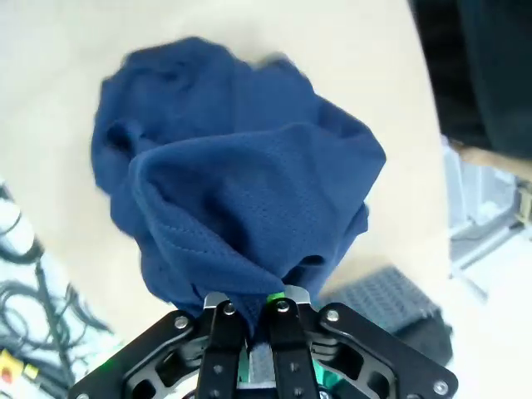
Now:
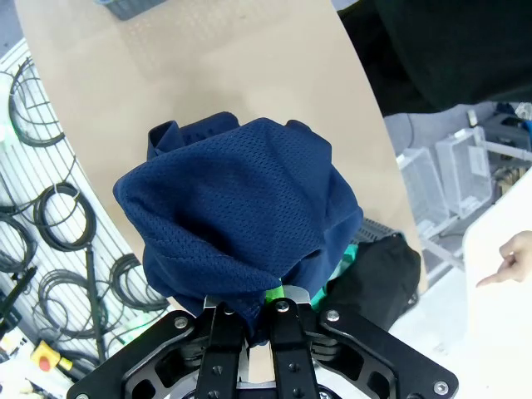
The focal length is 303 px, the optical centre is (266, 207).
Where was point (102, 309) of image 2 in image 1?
[62, 326]
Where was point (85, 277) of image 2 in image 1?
[40, 291]
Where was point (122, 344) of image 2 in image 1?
[85, 365]
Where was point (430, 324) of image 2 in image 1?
hidden
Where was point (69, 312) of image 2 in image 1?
[28, 322]
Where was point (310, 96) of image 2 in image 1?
[341, 91]
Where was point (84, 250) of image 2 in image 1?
[33, 268]
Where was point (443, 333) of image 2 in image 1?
hidden
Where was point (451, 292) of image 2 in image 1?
[455, 300]
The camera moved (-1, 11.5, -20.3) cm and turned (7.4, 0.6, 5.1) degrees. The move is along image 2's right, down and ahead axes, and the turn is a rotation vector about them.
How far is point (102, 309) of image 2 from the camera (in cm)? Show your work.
Match in image 1: (62, 326)
Lens distortion: too large to triangulate
Depth by eye: about 72.2 cm
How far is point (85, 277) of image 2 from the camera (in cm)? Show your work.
Match in image 1: (40, 291)
Lens distortion: too large to triangulate
Depth by eye: about 69.7 cm
